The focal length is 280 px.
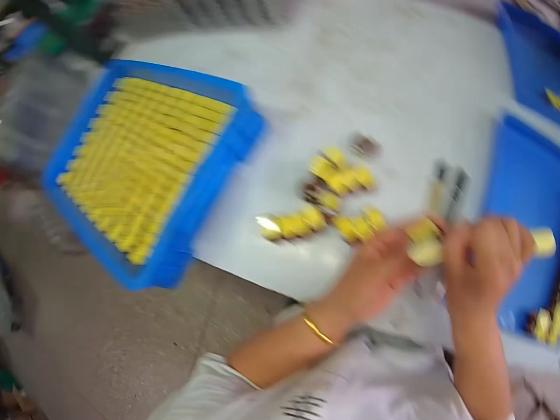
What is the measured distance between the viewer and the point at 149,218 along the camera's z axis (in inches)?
16.02

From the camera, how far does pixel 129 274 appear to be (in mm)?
362

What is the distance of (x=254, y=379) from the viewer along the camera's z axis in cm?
29.3

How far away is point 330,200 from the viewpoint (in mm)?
352

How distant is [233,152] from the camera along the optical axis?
39.9 centimetres

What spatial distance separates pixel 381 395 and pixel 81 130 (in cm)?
73.2

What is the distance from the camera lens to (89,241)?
0.398 metres

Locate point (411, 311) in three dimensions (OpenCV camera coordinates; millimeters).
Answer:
(181, 136, 327)

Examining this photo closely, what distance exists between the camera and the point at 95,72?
500 millimetres

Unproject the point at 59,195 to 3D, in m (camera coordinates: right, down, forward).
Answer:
(-0.492, -0.043, 0.473)

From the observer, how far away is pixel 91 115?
0.501 metres

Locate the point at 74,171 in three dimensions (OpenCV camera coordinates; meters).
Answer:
(-0.454, -0.093, 0.486)

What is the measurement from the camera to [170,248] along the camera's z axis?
1.212 feet
